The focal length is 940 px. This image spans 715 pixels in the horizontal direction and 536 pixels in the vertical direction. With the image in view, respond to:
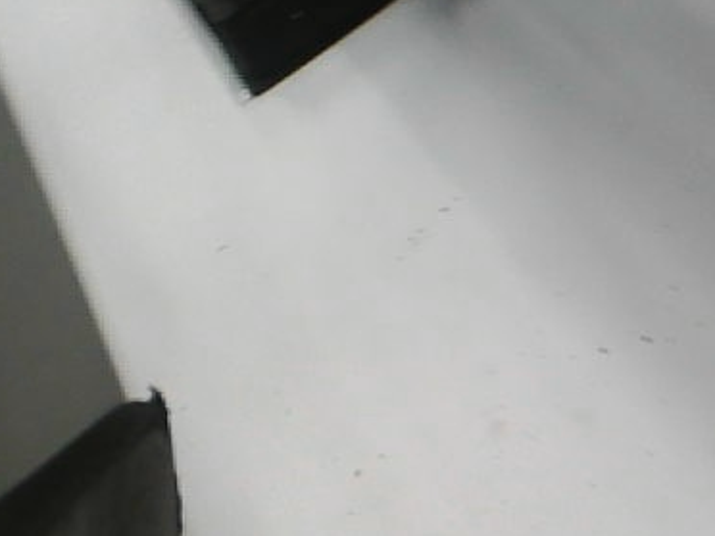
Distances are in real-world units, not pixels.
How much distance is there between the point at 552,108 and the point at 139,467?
11.20 inches

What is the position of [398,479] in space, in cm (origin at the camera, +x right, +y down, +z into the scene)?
(1.4, 6.7, 30.9)

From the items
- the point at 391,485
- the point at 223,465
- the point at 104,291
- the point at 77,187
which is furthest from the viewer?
the point at 77,187

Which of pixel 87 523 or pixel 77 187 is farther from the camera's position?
pixel 77 187

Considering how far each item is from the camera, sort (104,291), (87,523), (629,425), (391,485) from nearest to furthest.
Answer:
(87,523) → (629,425) → (391,485) → (104,291)

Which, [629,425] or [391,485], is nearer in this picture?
[629,425]

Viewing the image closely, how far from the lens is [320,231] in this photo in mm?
375

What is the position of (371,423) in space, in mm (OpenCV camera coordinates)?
(5, 52, 323)

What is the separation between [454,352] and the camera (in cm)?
32.4

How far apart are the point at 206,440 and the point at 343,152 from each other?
0.126 meters

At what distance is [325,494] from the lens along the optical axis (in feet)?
1.039

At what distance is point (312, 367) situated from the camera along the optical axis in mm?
343

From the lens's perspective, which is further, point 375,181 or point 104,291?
point 104,291

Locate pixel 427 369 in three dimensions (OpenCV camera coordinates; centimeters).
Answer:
(2.4, 3.5, 32.5)

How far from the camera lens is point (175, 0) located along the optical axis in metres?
0.488

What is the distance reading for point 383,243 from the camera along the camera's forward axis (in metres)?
0.359

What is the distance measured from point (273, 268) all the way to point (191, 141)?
0.297 ft

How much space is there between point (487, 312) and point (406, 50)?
0.138m

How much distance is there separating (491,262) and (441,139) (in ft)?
0.210

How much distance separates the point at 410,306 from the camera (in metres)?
0.340

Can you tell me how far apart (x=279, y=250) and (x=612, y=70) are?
14.8cm

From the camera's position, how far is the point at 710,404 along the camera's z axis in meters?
0.282

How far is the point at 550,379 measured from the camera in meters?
0.306
